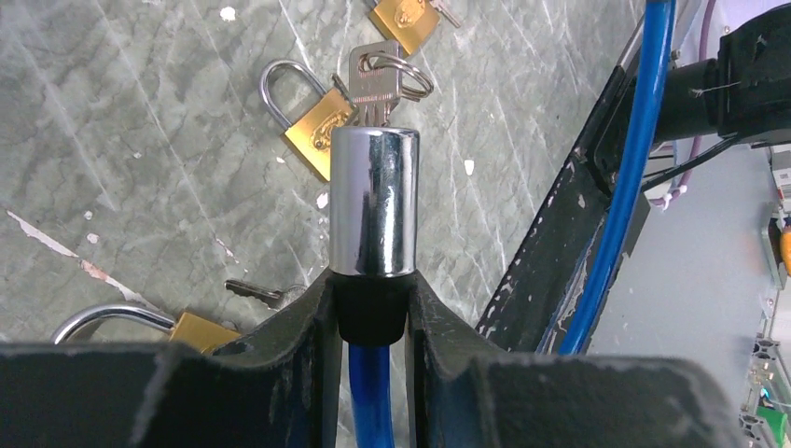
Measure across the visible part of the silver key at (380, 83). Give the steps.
Physical size: about 1.5 cm
Edges: (349, 84), (401, 83)
Apparent size = sqrt((401 - 349)^2 + (84 - 83)^2) = 52 px
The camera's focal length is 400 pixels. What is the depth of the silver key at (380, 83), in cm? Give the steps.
Depth = focal length * physical size / apparent size = 400 * 1.5 / 52 = 11.5 cm
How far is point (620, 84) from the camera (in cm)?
37.9
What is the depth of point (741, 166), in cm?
56.4
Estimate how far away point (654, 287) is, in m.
0.41
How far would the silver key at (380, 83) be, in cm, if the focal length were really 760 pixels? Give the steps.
Depth = focal length * physical size / apparent size = 760 * 1.5 / 52 = 21.9 cm
